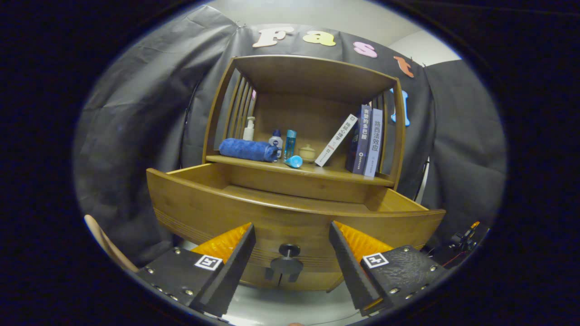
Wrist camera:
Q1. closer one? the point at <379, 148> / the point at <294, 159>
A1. The point at <294, 159>.

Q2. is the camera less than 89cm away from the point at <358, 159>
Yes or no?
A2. Yes.

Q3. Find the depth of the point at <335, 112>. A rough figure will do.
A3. 65cm.

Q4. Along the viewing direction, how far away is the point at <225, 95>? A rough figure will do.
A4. 65cm.

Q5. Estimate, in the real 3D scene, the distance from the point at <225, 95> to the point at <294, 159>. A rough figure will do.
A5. 64cm.

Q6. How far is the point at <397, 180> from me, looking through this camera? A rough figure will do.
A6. 34cm.

